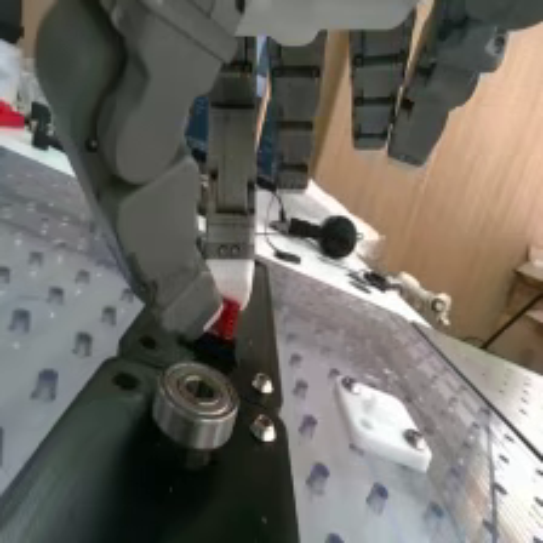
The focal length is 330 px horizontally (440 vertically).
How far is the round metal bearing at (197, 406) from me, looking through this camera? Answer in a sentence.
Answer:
The distance from the camera to the round metal bearing at (197, 406) is 9.0 cm.
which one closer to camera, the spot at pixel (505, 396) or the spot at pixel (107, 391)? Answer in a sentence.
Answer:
Between the spot at pixel (505, 396) and the spot at pixel (107, 391), the one more in the foreground is the spot at pixel (107, 391).
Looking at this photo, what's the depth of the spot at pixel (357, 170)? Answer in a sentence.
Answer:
The distance from the camera to the spot at pixel (357, 170) is 250.4 cm.
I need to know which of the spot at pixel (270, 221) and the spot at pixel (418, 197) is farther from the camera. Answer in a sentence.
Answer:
Of the spot at pixel (270, 221) and the spot at pixel (418, 197), the one sitting further away is the spot at pixel (418, 197).
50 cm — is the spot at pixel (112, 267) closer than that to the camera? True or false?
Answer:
true
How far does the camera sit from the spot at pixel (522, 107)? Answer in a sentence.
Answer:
The distance from the camera to the spot at pixel (522, 107) is 260.2 cm.
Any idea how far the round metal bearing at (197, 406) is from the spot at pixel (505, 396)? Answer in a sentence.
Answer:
The round metal bearing at (197, 406) and the spot at pixel (505, 396) are 31.0 cm apart.
